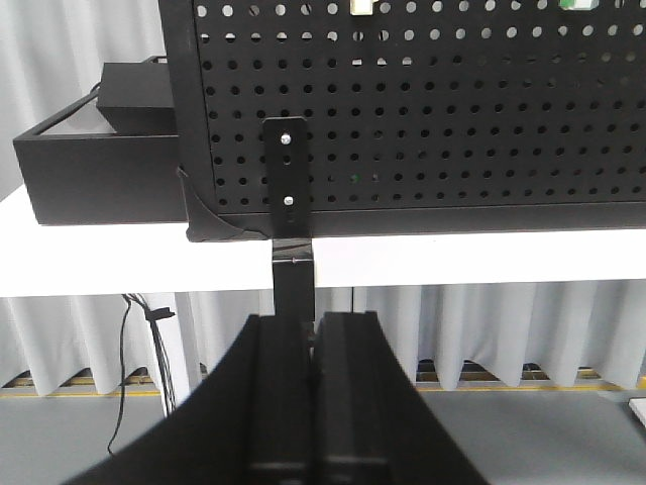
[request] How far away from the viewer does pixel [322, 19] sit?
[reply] 12.1in
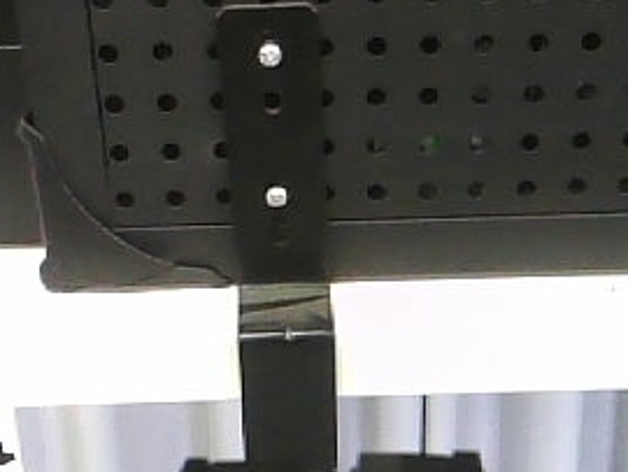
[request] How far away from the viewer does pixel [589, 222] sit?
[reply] 14.5in
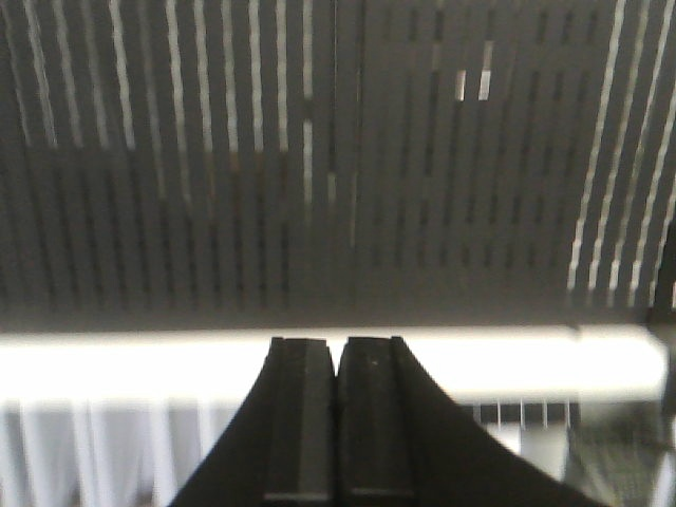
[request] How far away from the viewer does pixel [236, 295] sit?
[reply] 14.7in
